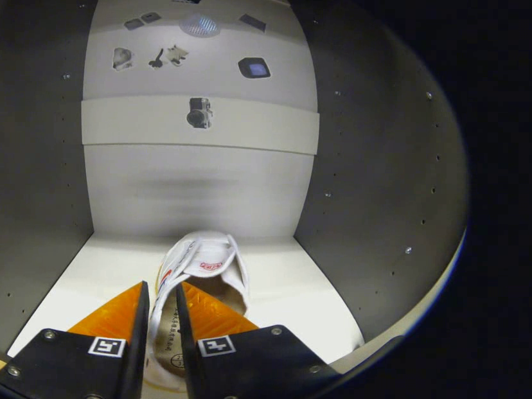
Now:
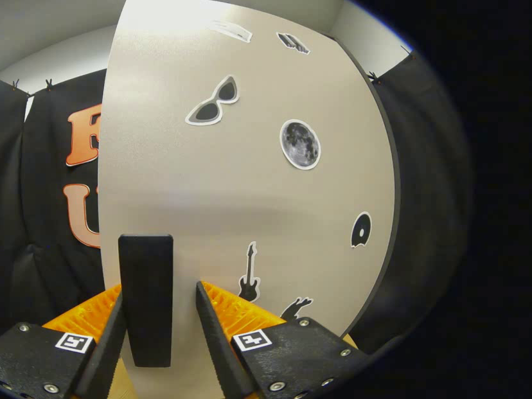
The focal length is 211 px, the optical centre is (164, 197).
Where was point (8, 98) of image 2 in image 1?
out of view
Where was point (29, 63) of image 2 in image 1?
out of view
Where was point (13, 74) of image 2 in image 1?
out of view
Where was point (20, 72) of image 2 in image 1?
out of view
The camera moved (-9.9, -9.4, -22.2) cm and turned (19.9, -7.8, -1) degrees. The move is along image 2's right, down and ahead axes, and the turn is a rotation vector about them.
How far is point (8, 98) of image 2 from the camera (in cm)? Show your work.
Same point in image 1: out of view, so can't triangulate
Depth by eye: about 83.4 cm
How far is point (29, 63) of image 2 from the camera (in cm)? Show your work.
Same point in image 1: out of view, so can't triangulate
Depth by eye: about 109.7 cm
